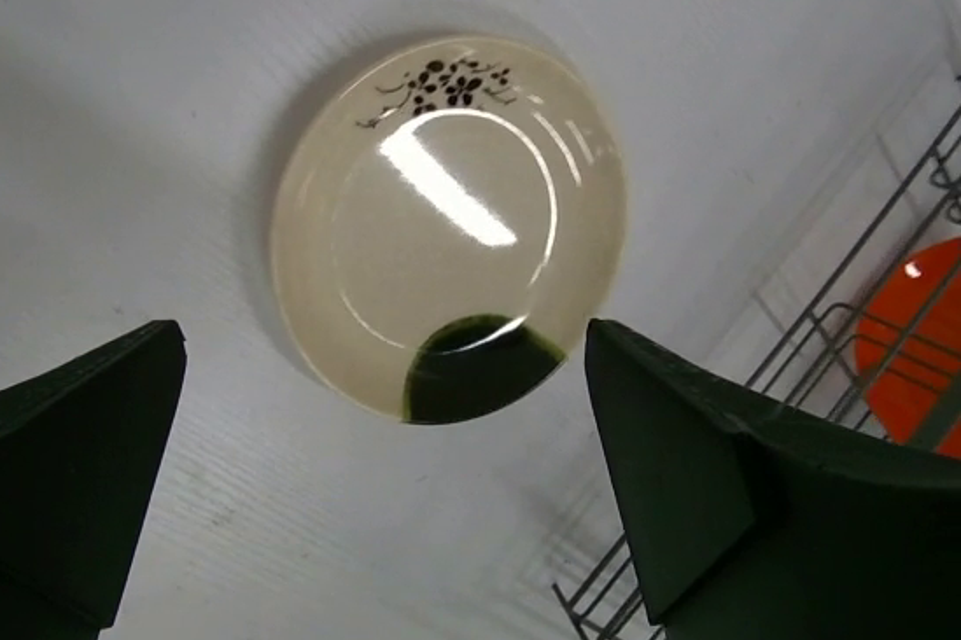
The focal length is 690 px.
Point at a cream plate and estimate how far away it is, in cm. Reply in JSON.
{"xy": [448, 219], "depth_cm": 27.1}
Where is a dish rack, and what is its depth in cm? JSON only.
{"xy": [888, 210], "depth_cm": 38.3}
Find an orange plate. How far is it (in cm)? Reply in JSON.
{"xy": [919, 371], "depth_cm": 36.3}
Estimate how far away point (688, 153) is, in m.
0.314
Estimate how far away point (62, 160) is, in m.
0.214
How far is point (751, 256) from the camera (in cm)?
34.9
